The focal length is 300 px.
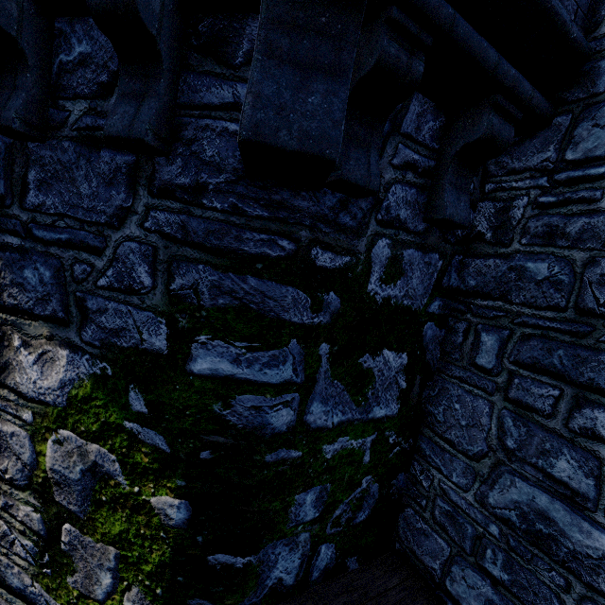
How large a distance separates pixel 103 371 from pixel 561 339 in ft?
10.8

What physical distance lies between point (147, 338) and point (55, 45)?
2130mm

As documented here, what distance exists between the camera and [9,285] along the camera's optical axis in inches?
94.3

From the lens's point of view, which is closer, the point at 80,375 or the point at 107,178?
the point at 107,178

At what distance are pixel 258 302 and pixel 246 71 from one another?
4.47 ft

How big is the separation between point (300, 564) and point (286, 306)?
7.47ft

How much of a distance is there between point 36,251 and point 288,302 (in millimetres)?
1984

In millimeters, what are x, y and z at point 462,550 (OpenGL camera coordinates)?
(1358, -2104, -2564)

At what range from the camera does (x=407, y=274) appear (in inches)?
97.9

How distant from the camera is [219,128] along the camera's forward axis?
1822 millimetres

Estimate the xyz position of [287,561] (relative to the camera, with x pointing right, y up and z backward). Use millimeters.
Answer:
(-121, -2130, -2492)

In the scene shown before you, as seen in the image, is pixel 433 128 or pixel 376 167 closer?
pixel 376 167

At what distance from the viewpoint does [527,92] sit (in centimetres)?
206

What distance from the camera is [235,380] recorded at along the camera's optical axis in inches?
80.3

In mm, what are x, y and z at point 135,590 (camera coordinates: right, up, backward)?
(-1266, -2184, -2295)

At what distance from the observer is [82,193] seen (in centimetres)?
213

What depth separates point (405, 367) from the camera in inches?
107

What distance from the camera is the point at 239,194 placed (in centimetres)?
186

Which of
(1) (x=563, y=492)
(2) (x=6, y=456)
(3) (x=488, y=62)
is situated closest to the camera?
(3) (x=488, y=62)

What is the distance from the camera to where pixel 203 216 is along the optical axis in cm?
190

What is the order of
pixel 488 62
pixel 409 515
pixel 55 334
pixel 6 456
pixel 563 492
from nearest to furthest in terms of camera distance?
pixel 488 62
pixel 563 492
pixel 55 334
pixel 6 456
pixel 409 515

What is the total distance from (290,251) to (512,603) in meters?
3.03

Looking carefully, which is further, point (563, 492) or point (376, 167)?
point (563, 492)
